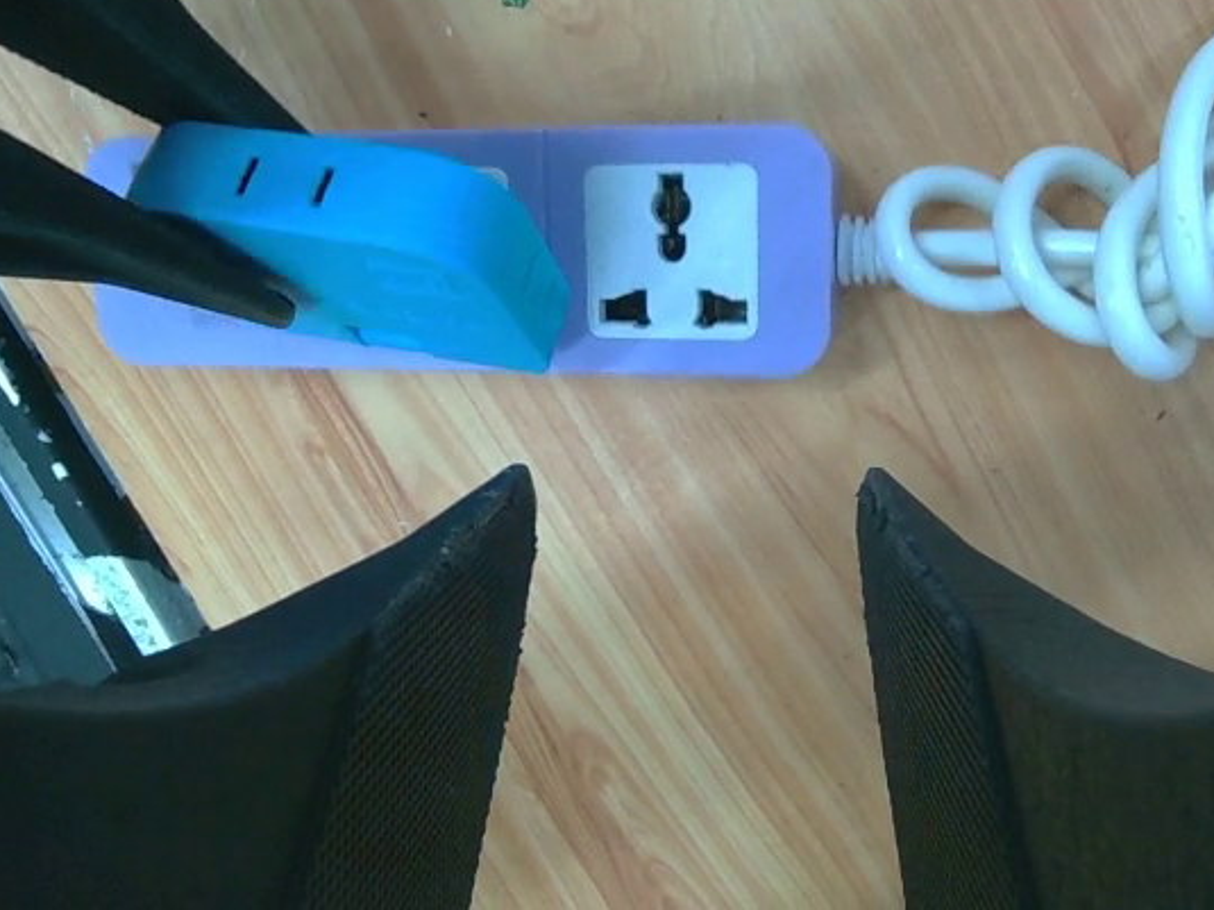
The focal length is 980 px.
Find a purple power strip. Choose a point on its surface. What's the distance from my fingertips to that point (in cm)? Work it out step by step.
Where the fingertips would meet: at (693, 488), depth ≈ 14.9 cm
Purple power strip: at (164, 332), depth ≈ 21.1 cm
Ahead = object depth - fingertip depth = 21.1 - 14.9 = 6.2 cm
Right of the fingertips ≈ -11.8 cm
Down from the fingertips ≈ -2.5 cm
Distance = √(ahead² + right² + down²) = √(6.2² + (-11.8)² + (-2.5)²) = 13.6 cm
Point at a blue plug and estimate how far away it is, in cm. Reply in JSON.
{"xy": [405, 246], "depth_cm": 13.9}
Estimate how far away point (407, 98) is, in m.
0.224
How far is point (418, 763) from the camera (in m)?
0.091
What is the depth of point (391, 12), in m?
0.221
